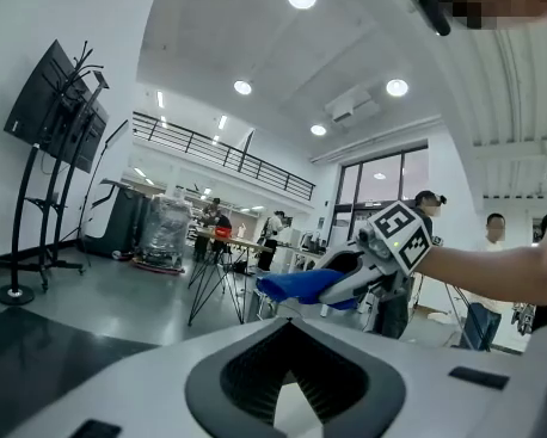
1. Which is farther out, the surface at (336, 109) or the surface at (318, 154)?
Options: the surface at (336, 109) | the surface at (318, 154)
the surface at (318, 154)
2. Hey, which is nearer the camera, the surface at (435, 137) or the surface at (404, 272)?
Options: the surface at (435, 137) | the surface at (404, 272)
the surface at (404, 272)
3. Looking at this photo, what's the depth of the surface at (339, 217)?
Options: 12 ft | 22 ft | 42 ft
22 ft
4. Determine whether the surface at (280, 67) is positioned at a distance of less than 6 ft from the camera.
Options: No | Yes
No
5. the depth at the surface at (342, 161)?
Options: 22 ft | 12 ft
22 ft
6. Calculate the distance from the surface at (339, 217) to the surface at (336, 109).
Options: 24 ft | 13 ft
13 ft
